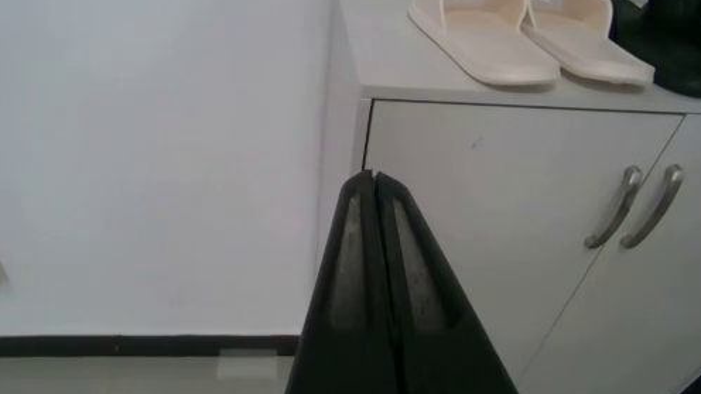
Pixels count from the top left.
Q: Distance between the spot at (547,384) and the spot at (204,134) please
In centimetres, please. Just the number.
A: 49.7
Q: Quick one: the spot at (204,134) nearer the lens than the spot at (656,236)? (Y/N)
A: N
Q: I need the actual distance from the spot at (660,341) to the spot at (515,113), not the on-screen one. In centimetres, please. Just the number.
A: 35.9
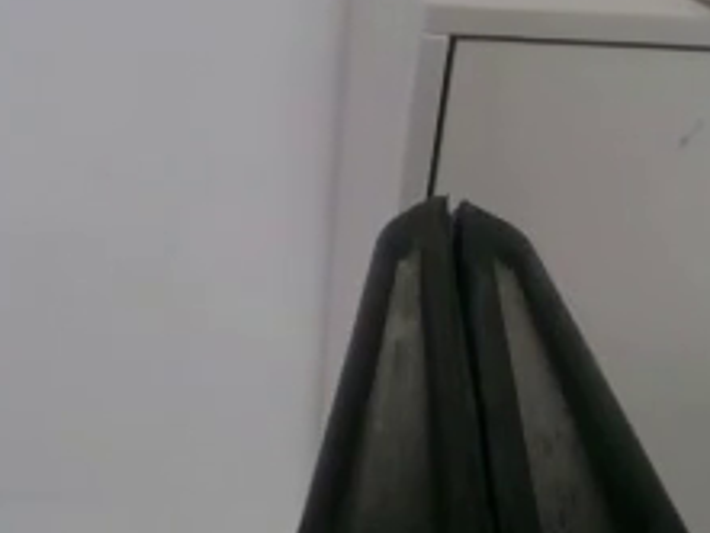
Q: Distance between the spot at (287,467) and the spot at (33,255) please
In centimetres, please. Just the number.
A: 23.2
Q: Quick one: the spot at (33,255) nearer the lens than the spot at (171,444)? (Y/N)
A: Y
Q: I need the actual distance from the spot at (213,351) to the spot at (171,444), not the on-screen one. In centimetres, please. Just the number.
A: 9.0
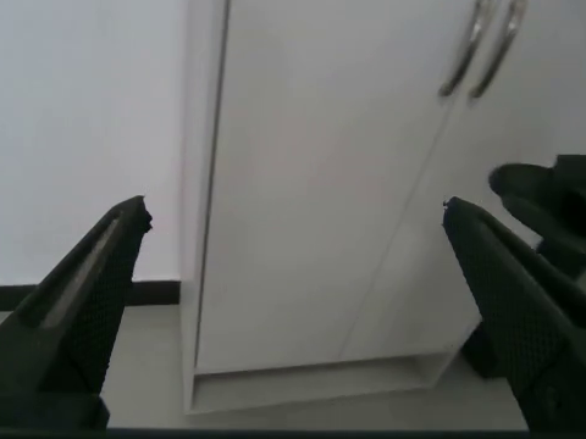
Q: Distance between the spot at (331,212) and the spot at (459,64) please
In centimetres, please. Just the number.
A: 17.4
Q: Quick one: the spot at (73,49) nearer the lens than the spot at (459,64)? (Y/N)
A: N
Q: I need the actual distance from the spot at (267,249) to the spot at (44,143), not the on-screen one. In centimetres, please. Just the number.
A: 34.3
